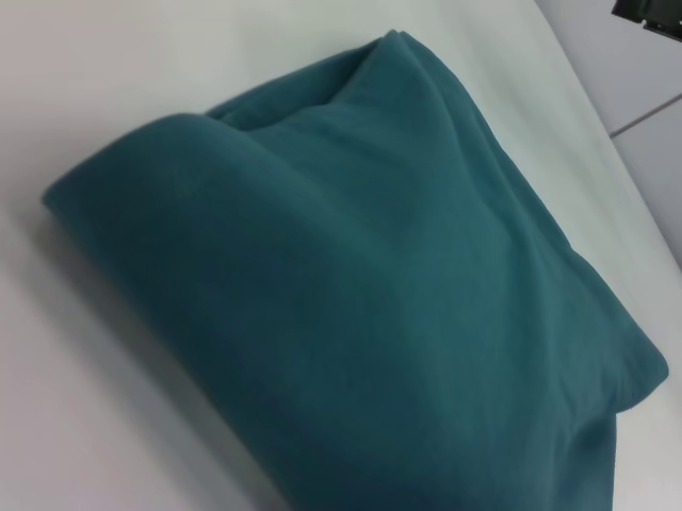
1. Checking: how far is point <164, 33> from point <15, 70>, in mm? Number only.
72
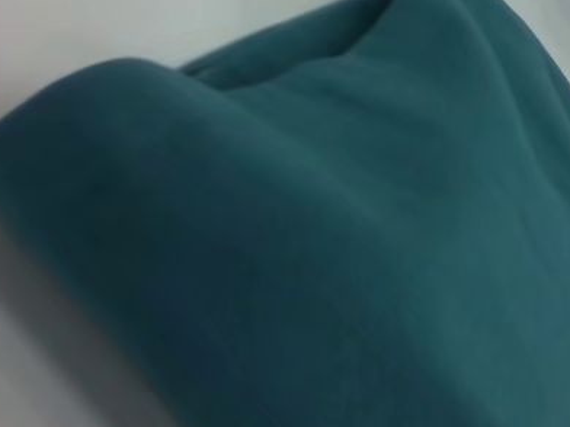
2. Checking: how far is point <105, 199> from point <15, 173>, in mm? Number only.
21
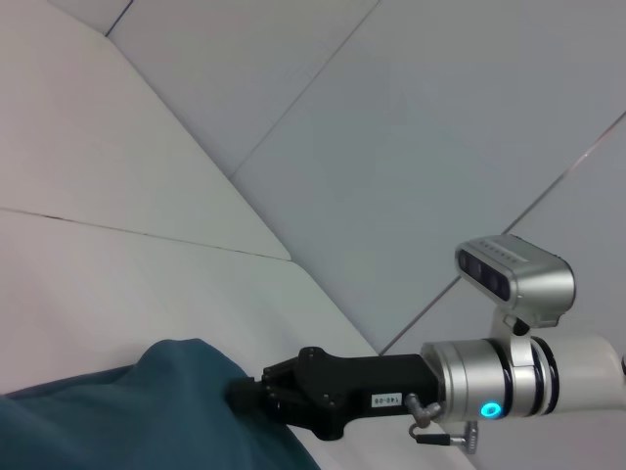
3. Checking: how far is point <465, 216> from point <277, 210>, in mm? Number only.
300
